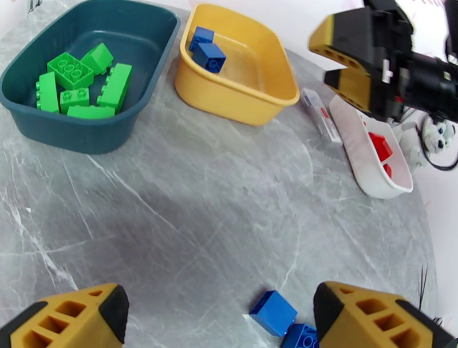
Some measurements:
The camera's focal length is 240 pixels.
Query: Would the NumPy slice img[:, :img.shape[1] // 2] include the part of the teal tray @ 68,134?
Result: yes
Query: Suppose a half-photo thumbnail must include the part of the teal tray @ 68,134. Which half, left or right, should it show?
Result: left
